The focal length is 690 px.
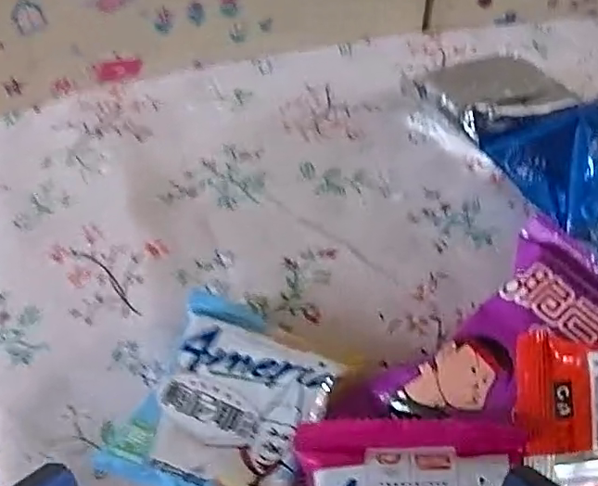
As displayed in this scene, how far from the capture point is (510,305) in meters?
0.23

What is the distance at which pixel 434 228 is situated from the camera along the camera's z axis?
300 mm

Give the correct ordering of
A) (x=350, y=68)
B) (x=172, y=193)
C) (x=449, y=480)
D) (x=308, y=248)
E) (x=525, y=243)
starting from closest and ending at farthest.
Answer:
(x=449, y=480), (x=525, y=243), (x=308, y=248), (x=172, y=193), (x=350, y=68)

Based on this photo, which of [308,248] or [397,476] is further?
[308,248]

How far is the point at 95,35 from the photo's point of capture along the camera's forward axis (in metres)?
0.35

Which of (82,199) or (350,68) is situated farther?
(350,68)

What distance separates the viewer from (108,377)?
0.803 ft

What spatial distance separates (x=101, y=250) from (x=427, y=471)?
170 mm

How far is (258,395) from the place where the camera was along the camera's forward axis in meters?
0.22

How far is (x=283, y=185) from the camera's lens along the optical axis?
0.32m

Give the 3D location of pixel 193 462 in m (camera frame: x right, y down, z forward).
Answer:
(-0.032, 0.066, 0.200)

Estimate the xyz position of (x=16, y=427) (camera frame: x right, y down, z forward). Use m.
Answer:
(-0.103, 0.065, 0.231)

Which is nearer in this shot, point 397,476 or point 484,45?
point 397,476

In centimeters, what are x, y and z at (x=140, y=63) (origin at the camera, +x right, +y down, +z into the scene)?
(-8.8, -10.2, 37.2)

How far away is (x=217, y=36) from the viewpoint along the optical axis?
1.236 ft

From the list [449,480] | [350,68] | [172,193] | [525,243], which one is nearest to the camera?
[449,480]

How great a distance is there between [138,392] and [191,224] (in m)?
0.09

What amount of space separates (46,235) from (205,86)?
0.13 metres

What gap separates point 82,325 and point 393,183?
0.511 ft

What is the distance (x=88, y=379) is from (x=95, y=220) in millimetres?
86

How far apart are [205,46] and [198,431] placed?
0.24 meters

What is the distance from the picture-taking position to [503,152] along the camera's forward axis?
11.84 inches

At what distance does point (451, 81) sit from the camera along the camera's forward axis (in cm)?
33.7
